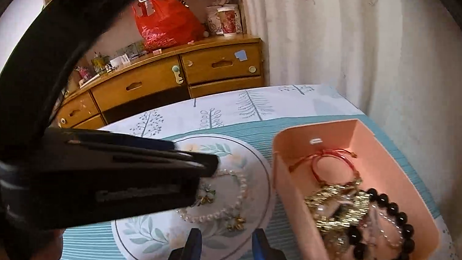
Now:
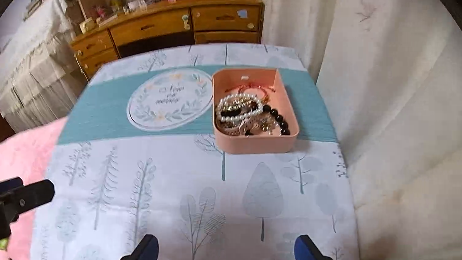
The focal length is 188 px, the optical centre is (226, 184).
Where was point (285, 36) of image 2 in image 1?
[308, 71]
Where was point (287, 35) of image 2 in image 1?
[311, 68]
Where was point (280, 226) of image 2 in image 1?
out of view
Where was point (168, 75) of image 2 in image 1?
hidden
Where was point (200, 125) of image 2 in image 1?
hidden
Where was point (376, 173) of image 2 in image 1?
out of view
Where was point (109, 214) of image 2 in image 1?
out of view
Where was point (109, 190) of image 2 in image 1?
out of view
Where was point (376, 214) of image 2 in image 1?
out of view
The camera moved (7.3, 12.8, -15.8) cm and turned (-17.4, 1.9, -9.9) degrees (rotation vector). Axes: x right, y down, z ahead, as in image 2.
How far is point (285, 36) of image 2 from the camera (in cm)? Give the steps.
Match in image 1: (308, 71)
Lens distortion: too large to triangulate
Depth ≈ 48.3 cm
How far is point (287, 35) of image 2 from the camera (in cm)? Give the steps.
Match in image 1: (311, 68)
Lens distortion: too large to triangulate
Depth ≈ 47.3 cm
